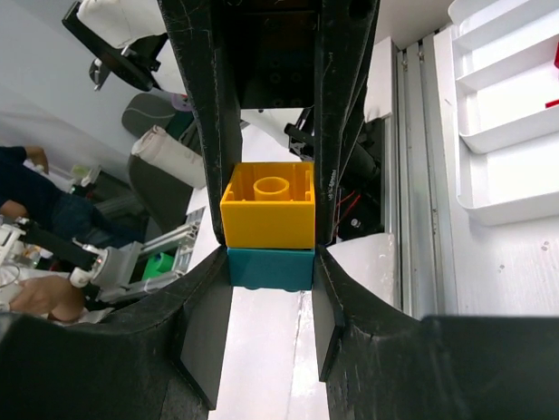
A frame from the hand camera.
The camera sees point [72, 216] at a depth of 2103 mm.
The z-distance from the camera to point [342, 231] is 501 mm.
The Euclidean distance from point [271, 384] to point [342, 231] measures 228 mm.
Point [251, 374] has a depth from the camera of 515 mm.
In this image, point [271, 384] is behind point [538, 53] by roughly 92 mm.
The distance of point [72, 216] from point [247, 135] is about 1682 mm.
In camera coordinates, point [350, 258] has a depth of 471 mm.
